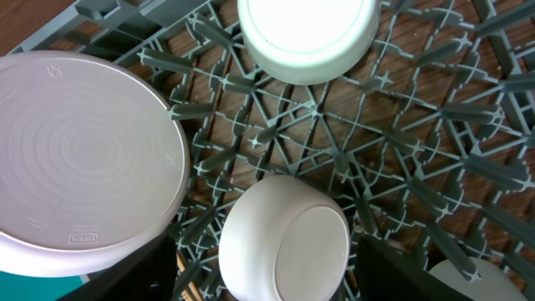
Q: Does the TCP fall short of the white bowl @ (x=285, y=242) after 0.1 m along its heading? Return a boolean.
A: False
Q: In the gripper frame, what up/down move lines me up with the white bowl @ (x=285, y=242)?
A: Down 0.069 m
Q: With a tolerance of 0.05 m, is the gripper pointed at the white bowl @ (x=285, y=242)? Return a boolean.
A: False
